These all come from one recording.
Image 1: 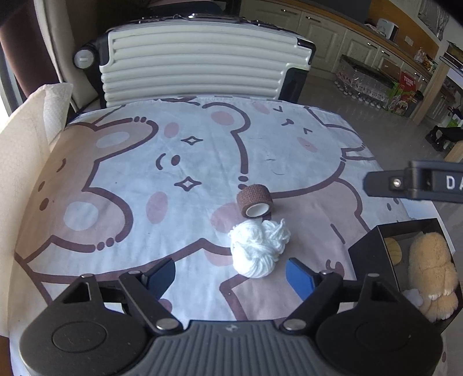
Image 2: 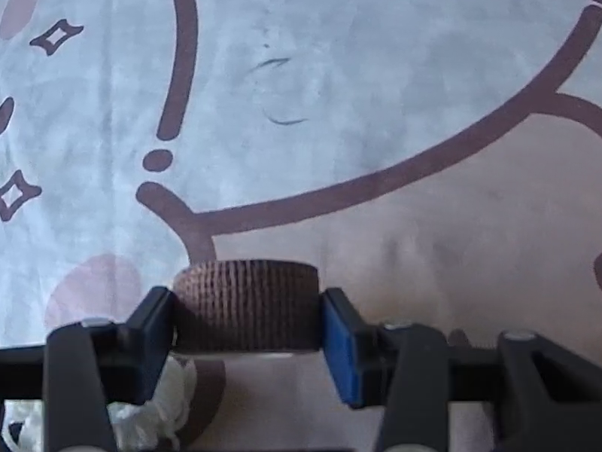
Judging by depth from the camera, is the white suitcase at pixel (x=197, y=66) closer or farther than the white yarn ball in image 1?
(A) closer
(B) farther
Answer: (B)
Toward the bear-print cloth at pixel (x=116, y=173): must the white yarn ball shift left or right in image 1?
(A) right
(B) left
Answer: (B)
